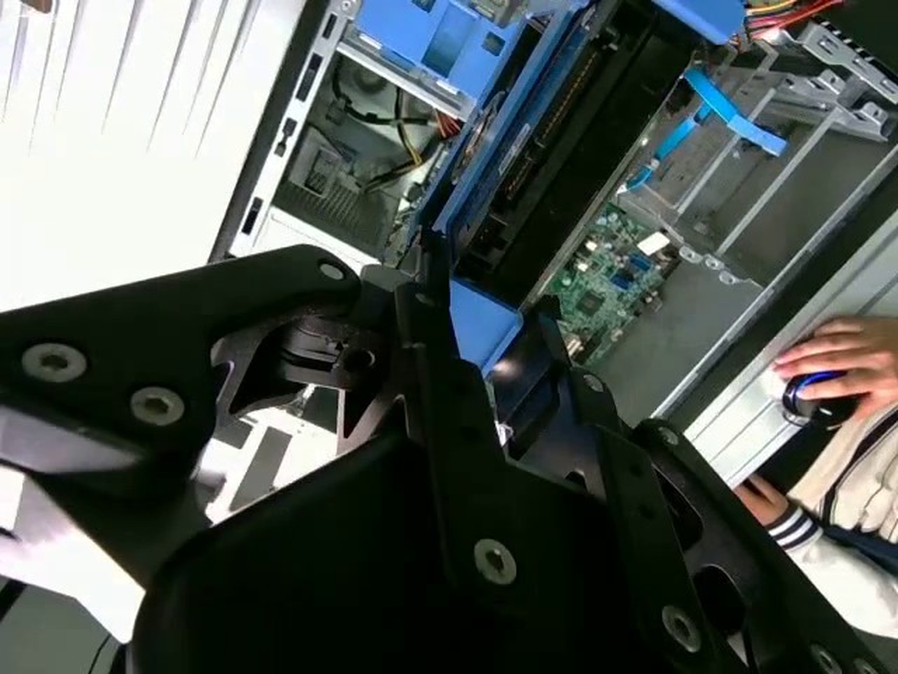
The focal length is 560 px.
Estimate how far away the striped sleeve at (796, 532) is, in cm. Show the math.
Physical size ~ 5.2 cm
Edge pixels: (782, 515), (805, 543)
Size in pixels = sqrt((805 - 782)**2 + (543 - 515)**2) = 36 px
Depth = focal length * physical size / size in pixels = 560 * 5.2 / 36 = 80.9 cm
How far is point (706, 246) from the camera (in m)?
0.370
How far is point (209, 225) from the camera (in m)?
0.347
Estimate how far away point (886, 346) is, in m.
0.530
